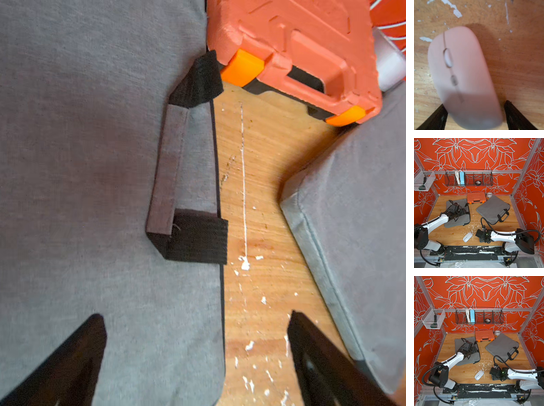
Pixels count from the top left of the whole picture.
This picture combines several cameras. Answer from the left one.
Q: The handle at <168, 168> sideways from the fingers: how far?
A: Roughly 1.9 cm to the left for the handle at <168, 168>.
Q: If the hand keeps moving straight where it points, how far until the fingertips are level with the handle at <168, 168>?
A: I'd say 10.9 cm.
